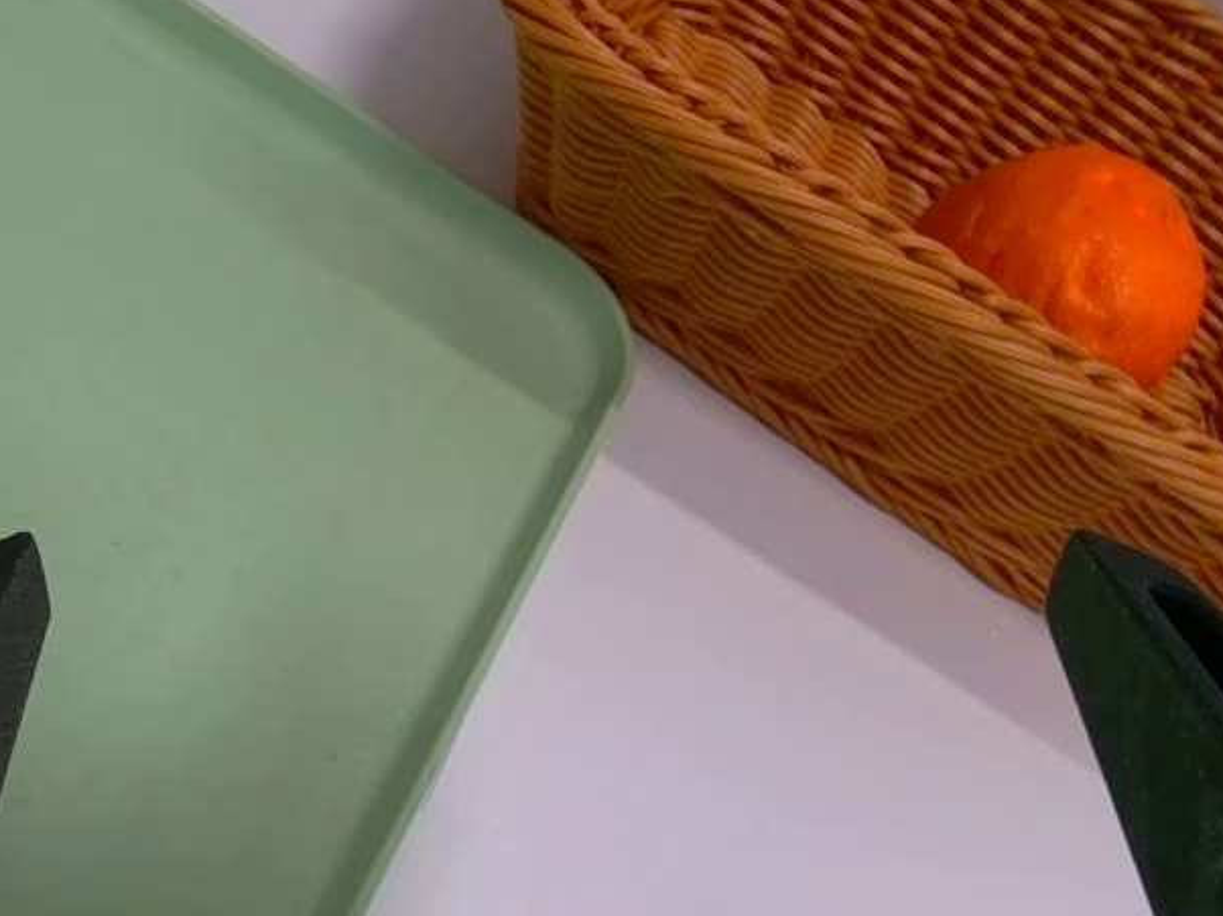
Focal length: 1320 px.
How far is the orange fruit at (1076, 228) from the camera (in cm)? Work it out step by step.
Real size ≈ 6.3 cm
Opposite edges: (993, 169), (1199, 317)
Apparent size = √((1199 - 993)² + (317 - 169)²) = 254 px
Depth = focal length · real size / apparent size = 1320 · 6.3 / 254 = 32.7 cm
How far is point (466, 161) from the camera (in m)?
0.371
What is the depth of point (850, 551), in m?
0.358
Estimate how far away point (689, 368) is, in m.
0.368
